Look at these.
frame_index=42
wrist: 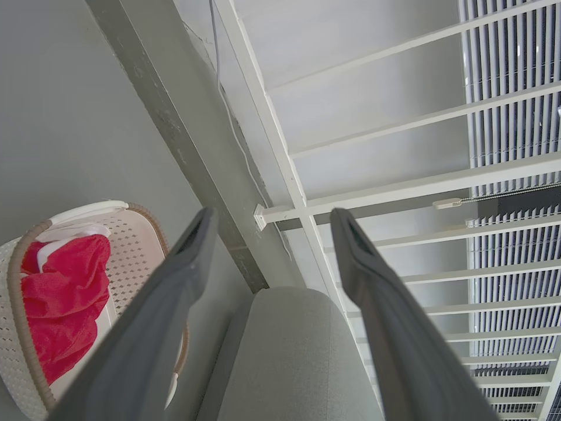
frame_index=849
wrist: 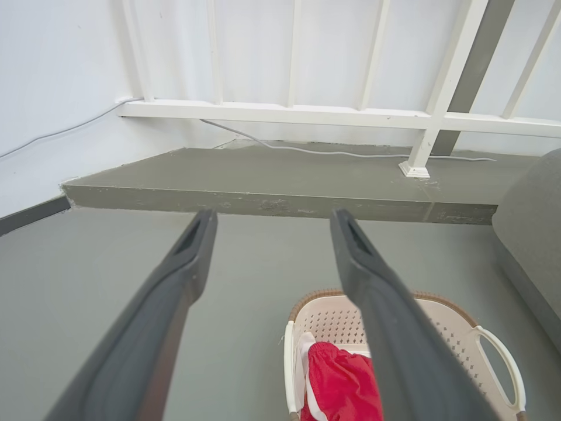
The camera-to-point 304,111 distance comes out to 739 millimetres.
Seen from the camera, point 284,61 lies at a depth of 737 millimetres.
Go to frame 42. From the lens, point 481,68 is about 664 millimetres away.
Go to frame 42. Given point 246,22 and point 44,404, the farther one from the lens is point 246,22.
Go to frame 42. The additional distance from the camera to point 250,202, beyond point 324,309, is 246 millimetres.
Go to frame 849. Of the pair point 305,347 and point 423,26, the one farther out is point 423,26.
